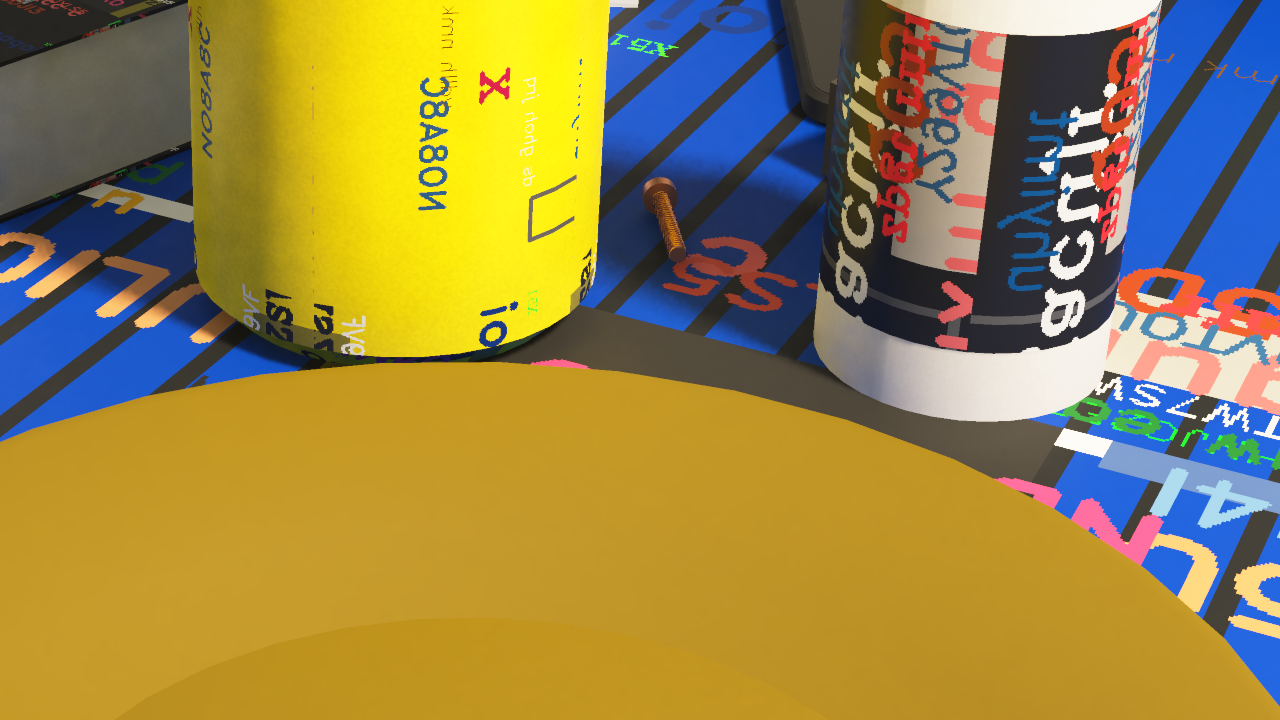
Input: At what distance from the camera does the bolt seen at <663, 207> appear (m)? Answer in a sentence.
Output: The distance from the camera to the bolt seen at <663, 207> is 0.600 meters.
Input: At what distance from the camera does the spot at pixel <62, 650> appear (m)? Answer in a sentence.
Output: The distance from the camera to the spot at pixel <62, 650> is 0.443 meters.
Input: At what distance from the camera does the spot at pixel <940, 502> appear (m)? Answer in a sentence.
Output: The distance from the camera to the spot at pixel <940, 502> is 0.473 meters.
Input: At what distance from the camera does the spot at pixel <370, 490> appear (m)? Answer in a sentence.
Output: The distance from the camera to the spot at pixel <370, 490> is 0.480 meters.
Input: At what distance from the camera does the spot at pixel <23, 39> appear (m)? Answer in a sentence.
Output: The distance from the camera to the spot at pixel <23, 39> is 0.584 meters.
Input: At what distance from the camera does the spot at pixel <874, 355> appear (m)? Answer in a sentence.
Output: The distance from the camera to the spot at pixel <874, 355> is 0.540 meters.
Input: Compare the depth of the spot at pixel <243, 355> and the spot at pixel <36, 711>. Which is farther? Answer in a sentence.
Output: Comparing how far the spot at pixel <243, 355> and the spot at pixel <36, 711> are from the camera, the farther is the spot at pixel <243, 355>.
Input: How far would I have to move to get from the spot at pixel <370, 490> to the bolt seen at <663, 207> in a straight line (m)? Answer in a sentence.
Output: A string stretched from the spot at pixel <370, 490> to the bolt seen at <663, 207> would measure 0.142 meters.
